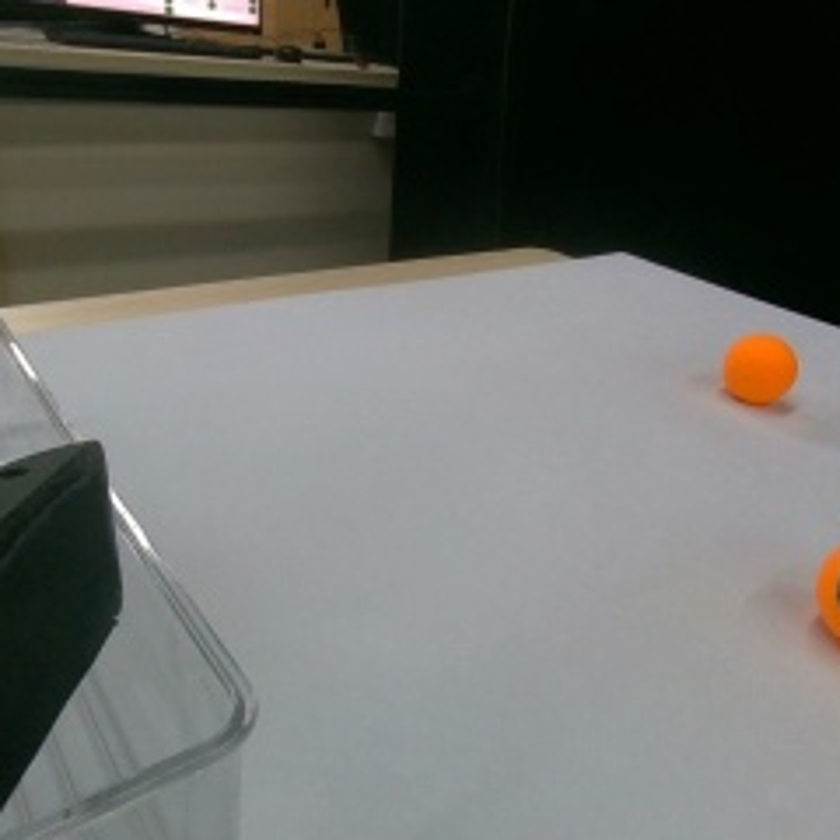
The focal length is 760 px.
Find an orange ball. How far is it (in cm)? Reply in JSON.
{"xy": [761, 365], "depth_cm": 42.1}
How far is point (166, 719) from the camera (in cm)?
15.0
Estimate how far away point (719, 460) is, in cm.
37.4
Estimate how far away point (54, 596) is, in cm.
7.5
